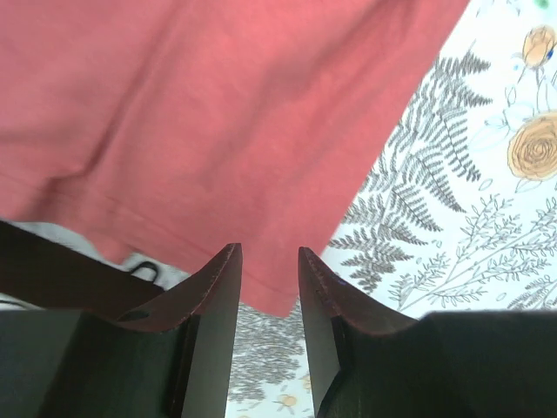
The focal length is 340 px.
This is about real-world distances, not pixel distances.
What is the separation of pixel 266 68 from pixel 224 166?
0.191ft

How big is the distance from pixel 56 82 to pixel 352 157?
16.6 centimetres

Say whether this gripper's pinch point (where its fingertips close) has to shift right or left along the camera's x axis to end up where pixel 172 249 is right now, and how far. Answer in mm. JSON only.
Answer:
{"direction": "left", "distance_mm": 61}

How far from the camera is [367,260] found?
0.747 feet

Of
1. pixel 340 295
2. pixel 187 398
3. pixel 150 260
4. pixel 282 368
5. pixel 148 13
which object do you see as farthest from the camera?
pixel 282 368

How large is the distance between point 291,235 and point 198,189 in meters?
0.063

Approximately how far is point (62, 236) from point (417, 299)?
0.237 m

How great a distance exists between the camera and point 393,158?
7.91 inches

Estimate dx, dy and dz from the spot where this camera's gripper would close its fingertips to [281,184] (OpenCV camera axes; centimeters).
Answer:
(0.7, -3.4, 5.3)

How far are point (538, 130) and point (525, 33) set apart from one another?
0.178 ft

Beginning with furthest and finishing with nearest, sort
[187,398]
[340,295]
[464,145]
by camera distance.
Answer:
[464,145] > [340,295] > [187,398]

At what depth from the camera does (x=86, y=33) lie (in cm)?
17.1

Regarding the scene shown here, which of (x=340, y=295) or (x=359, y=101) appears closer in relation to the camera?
(x=340, y=295)

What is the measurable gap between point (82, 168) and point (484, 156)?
0.235 m

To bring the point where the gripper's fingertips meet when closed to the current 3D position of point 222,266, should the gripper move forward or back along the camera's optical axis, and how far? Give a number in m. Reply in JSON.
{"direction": "back", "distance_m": 0.035}

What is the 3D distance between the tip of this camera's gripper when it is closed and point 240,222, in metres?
0.066

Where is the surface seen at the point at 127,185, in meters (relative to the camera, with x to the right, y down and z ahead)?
(-0.085, -0.016, 0.200)

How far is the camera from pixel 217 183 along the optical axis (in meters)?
0.201

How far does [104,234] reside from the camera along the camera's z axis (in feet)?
0.663

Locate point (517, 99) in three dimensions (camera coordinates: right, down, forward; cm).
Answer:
(13.8, -6.3, 18.9)

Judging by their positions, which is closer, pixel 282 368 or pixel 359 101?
pixel 359 101

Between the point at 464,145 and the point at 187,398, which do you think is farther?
the point at 464,145

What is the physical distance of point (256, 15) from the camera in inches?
6.66

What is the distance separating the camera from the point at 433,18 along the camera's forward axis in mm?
169

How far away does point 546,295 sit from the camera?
0.788ft

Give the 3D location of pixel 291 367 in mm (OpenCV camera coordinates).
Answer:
(16, 120, 264)

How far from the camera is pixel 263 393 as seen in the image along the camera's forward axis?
0.274m
